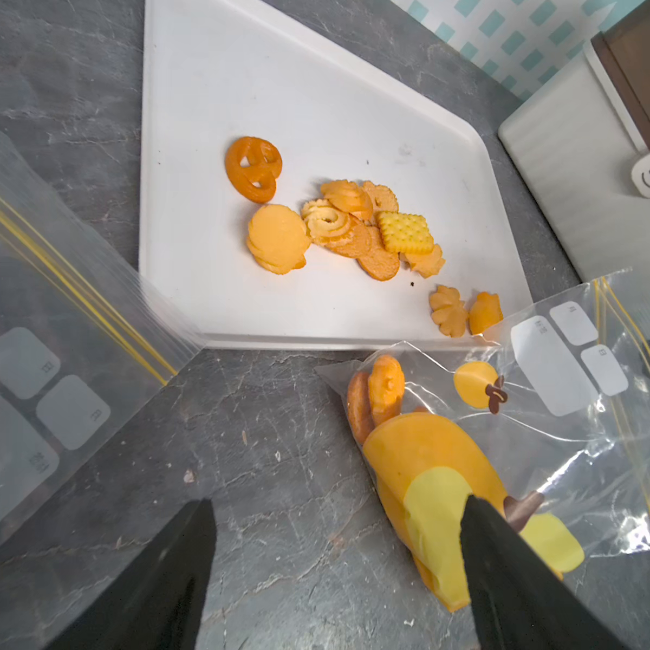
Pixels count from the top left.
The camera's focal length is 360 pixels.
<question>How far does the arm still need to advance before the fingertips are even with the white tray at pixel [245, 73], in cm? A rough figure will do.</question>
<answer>approximately 25 cm</answer>
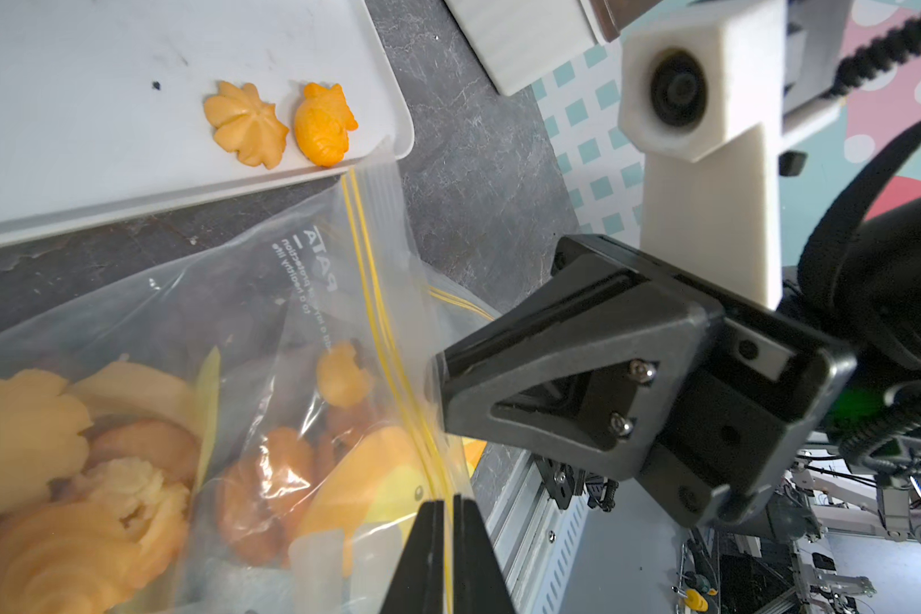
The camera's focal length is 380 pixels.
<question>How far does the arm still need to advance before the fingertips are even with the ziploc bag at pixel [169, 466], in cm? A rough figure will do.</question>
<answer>approximately 4 cm</answer>
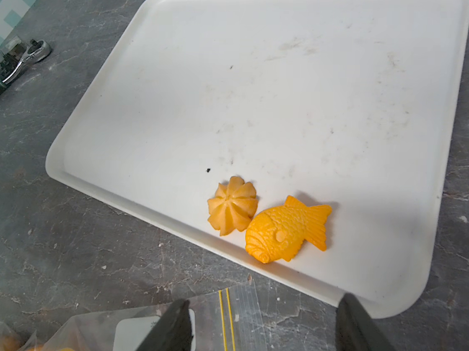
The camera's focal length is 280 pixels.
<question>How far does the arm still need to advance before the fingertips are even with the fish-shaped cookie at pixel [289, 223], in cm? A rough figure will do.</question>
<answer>approximately 9 cm</answer>
